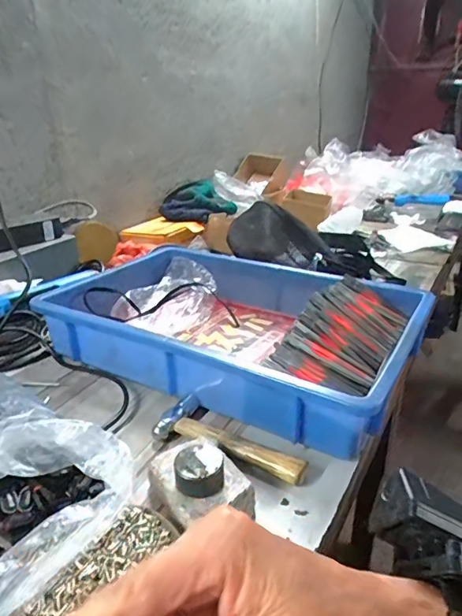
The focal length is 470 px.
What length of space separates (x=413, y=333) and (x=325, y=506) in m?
0.21

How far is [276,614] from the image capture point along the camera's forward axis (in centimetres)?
15.9

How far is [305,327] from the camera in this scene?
50.9 centimetres

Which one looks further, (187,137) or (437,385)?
(437,385)

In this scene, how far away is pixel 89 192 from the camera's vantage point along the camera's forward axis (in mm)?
922

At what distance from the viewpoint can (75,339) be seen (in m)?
0.57

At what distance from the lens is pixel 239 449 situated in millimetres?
428

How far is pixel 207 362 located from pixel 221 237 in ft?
1.87

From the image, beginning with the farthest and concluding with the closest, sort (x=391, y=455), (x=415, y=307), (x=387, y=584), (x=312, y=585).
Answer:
(x=391, y=455), (x=415, y=307), (x=387, y=584), (x=312, y=585)

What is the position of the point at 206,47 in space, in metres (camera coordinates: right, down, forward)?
(-0.063, -0.657, 1.178)

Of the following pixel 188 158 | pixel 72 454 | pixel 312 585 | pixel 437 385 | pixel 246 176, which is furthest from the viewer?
pixel 437 385

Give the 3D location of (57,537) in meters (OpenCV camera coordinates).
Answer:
(-0.123, 0.164, 0.333)

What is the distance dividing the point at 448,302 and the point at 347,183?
1.11 meters

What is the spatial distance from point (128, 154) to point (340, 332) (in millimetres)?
651

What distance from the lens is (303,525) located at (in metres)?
0.37

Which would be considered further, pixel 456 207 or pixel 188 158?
pixel 456 207

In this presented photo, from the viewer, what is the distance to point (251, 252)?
33.76 inches

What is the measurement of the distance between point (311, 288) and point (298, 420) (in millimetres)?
281

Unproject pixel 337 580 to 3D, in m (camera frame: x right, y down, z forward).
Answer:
(0.040, 0.102, 0.175)

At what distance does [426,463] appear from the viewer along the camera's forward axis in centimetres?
149.8

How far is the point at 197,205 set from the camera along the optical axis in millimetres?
1023

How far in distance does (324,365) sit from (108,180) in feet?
2.14

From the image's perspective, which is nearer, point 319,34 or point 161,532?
point 161,532
